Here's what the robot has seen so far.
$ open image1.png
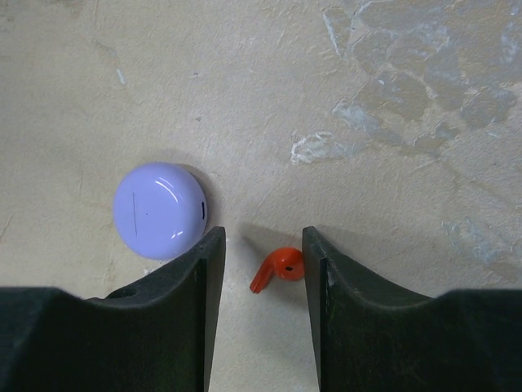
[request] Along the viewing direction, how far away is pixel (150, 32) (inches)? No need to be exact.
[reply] Maybe 7 inches.
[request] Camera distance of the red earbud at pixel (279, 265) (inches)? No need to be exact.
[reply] Somewhere near 6 inches.
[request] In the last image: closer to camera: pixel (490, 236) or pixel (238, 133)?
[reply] That would be pixel (490, 236).
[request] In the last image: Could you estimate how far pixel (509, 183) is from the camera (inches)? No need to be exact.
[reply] The depth is 5 inches.
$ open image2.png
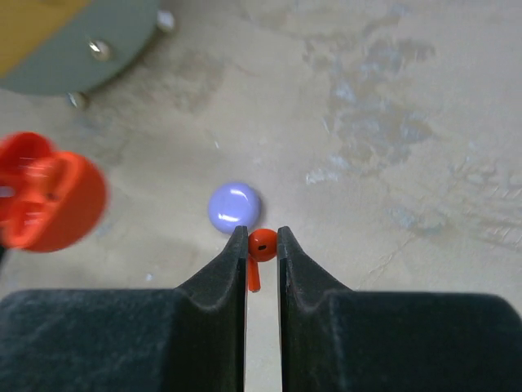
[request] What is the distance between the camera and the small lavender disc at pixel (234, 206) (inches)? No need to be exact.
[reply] 11 inches or so.
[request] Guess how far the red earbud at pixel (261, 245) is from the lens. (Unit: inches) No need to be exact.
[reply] The red earbud at pixel (261, 245) sits about 6 inches away.
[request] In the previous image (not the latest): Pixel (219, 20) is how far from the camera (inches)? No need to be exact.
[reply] Estimated at 6 inches.
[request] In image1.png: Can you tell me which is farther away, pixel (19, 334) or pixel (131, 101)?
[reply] Pixel (131, 101), it's more distant.
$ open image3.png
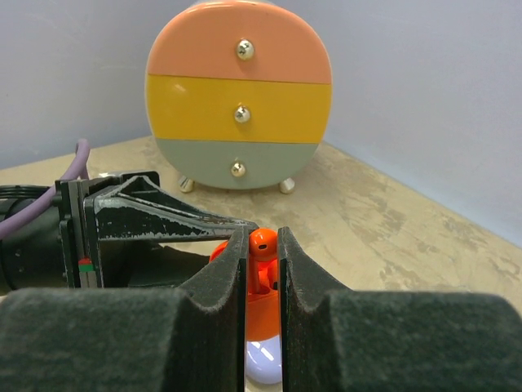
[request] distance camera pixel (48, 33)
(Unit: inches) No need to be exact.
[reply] It's 19 inches away.
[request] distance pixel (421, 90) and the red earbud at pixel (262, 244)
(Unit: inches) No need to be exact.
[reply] I'd say 19 inches.
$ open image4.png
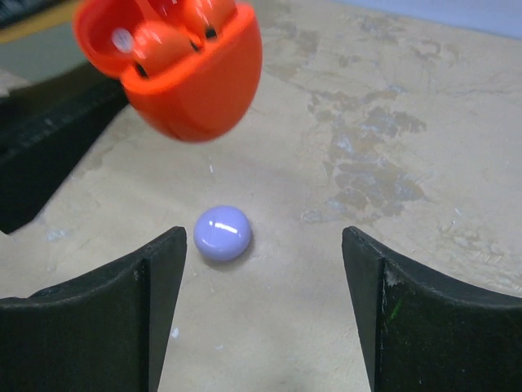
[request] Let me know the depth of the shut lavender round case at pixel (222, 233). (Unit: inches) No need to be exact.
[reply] It's about 11 inches away.
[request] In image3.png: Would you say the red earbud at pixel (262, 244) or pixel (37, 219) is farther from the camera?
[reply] The farther one is pixel (37, 219).
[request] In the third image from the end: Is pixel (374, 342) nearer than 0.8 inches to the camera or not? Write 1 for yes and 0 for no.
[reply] 0
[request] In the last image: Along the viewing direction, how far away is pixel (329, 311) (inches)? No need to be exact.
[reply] Approximately 10 inches.
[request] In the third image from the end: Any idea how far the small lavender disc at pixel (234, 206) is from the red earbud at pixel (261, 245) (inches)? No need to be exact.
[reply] roughly 6 inches
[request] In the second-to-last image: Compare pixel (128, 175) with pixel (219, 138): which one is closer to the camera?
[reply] The nearer one is pixel (128, 175).
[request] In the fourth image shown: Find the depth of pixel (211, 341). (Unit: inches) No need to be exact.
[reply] Close to 10 inches.
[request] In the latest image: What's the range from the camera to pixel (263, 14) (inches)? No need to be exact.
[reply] Looks like 18 inches.
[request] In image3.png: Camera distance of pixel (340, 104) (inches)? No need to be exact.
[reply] It's about 25 inches away.
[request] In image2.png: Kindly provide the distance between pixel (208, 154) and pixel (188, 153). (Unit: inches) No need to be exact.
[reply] I get 1 inch.
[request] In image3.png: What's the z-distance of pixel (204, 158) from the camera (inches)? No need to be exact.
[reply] Looks like 17 inches.
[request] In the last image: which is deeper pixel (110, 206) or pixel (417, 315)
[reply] Looks like pixel (110, 206).
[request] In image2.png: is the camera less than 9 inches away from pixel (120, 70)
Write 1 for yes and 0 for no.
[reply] 0
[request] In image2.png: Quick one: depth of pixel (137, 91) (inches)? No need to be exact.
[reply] Pixel (137, 91) sits about 16 inches away.
